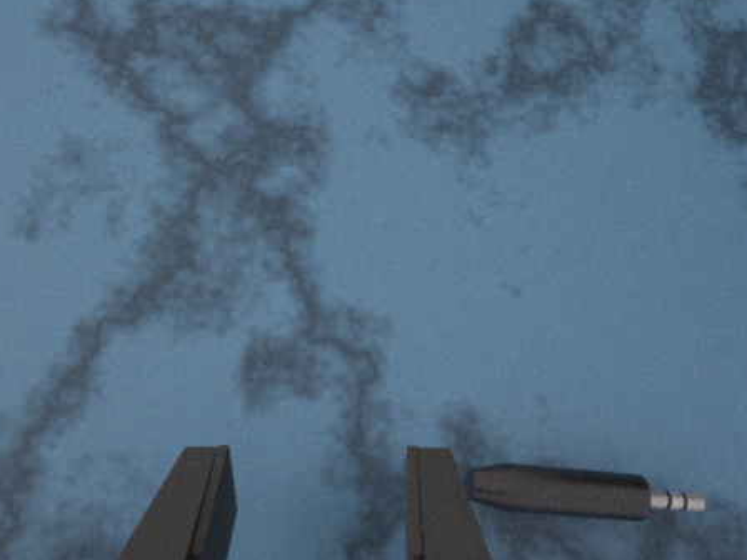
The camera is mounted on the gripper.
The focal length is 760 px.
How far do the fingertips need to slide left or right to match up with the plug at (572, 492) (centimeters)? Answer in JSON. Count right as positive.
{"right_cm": 4.7}
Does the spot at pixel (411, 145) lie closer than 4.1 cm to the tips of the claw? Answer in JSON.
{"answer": false}
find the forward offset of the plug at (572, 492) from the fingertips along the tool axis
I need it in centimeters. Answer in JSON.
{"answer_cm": 1.2}
